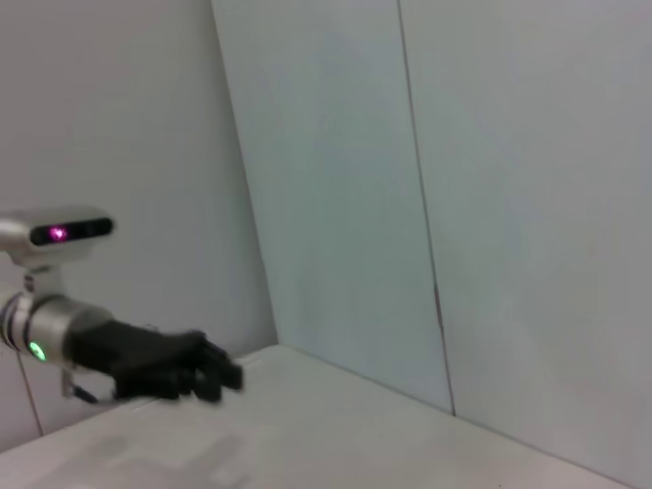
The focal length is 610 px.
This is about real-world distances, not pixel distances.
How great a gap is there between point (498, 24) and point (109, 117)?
576 mm

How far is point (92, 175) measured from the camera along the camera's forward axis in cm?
87.2

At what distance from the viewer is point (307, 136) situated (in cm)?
81.4

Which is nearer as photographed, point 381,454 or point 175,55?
point 381,454

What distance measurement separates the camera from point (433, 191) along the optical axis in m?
0.643

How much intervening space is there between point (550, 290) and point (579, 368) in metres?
0.072

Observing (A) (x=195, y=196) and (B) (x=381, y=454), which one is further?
(A) (x=195, y=196)

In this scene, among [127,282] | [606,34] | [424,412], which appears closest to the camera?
[606,34]

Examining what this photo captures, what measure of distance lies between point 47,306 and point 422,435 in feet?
1.350

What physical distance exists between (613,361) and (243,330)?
64.2 cm

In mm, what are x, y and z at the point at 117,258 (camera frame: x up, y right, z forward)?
(-17, -314, 904)

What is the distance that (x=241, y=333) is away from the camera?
1.031 metres

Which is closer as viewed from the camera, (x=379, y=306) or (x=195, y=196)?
(x=379, y=306)

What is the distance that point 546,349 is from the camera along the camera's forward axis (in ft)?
1.888

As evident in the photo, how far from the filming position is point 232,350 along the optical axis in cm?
102.2

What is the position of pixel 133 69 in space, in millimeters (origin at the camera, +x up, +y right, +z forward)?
(253, -285, 890)

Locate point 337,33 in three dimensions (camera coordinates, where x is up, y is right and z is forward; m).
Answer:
(0.243, 0.005, 0.706)

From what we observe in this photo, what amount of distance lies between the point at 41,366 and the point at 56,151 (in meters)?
0.296

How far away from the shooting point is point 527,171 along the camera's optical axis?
540 mm

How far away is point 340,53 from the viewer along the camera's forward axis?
0.711 meters

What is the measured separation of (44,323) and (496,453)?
0.453m

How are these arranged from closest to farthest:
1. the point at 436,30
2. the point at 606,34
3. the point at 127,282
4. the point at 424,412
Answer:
1. the point at 606,34
2. the point at 436,30
3. the point at 424,412
4. the point at 127,282

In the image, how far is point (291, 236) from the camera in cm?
92.0
